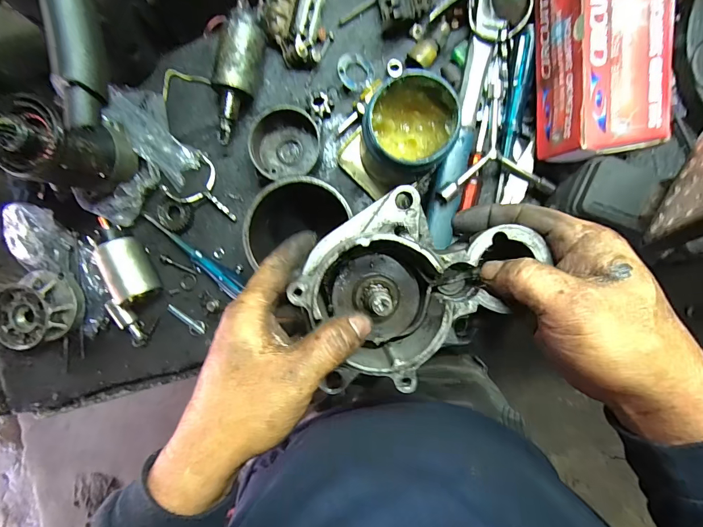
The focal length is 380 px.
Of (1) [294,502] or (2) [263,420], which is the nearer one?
(2) [263,420]

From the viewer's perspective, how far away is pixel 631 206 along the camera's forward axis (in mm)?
348

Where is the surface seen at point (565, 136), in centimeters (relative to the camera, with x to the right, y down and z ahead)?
(20.1, -12.0, 37.5)

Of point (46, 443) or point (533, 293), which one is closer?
point (533, 293)

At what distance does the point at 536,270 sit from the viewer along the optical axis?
0.689ft

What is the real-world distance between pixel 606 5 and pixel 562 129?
0.110 m

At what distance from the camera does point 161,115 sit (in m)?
0.433

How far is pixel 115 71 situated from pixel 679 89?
63.1 centimetres

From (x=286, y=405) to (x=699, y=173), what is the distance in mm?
316

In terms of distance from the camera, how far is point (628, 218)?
347 mm

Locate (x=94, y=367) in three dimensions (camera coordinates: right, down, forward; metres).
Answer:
(-0.341, 0.137, 0.469)

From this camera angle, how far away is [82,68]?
0.224 meters

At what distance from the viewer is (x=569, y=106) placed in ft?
1.209

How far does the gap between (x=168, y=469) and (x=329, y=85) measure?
1.396 feet

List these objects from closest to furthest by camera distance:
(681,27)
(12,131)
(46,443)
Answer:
1. (12,131)
2. (681,27)
3. (46,443)

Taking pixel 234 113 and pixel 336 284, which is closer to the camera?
pixel 336 284

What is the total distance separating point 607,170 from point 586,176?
0.021 m

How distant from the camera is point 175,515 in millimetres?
192

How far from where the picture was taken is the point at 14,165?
35.1cm

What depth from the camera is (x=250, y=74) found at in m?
0.421

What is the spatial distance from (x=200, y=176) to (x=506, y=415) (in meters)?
0.472

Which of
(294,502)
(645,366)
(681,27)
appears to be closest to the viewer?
(645,366)

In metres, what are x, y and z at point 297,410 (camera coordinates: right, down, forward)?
(-0.031, 0.082, 0.206)
